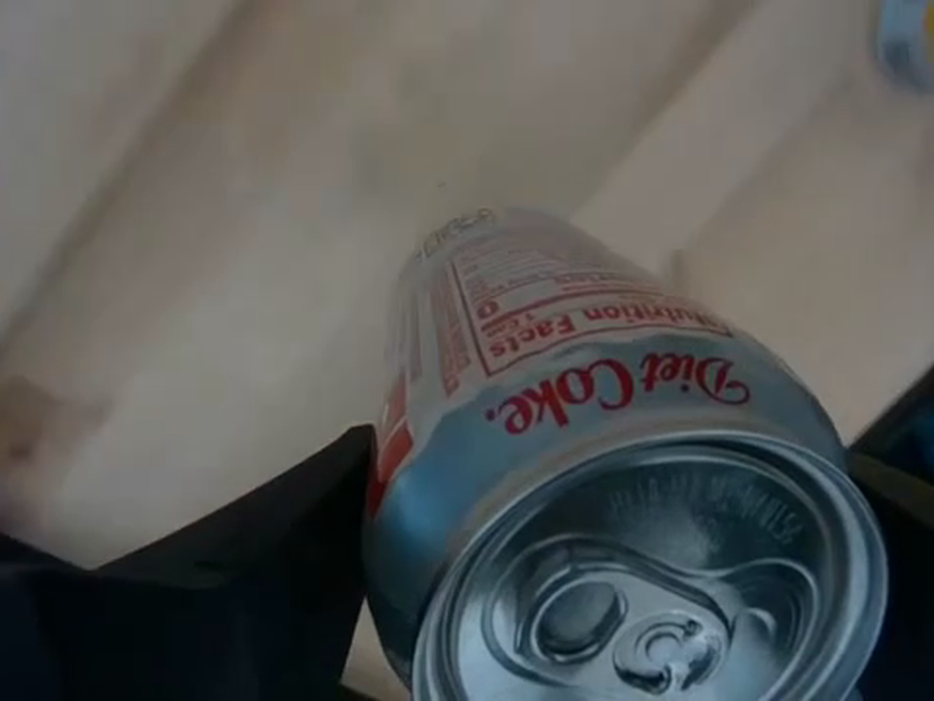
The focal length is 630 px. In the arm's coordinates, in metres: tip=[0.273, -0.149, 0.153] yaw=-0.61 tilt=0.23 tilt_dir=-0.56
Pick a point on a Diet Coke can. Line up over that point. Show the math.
Diet Coke can: pixel (596, 485)
Going straight down, the gripper lands at: (601, 466)
Gap right in the image ~ -0.014 m
Gap up in the image ~ 0.021 m (as if seen from straight overhead; perspective puts the point's pixel below the landing spot)
Image right, in the arm's axes = (cos(yaw), sin(yaw)) = (cos(-0.61), sin(-0.61)) = (0.820, -0.573)
Image up, in the arm's axes = (-sin(yaw), cos(yaw)) = (0.573, 0.820)
Move = gap right * image right + gap up * image up = -0.014 * (0.820, -0.573) + 0.021 * (0.573, 0.820) = (0.001, 0.025) m
Target = tip + move = (0.273, -0.149) + (0.001, 0.025) = (0.274, -0.124) m
Length of the move = sqrt(0.001**2 + 0.025**2) = 0.025 m
Lined up to begin with (within 0.02 m)? 0.025 >= 0.02, so no
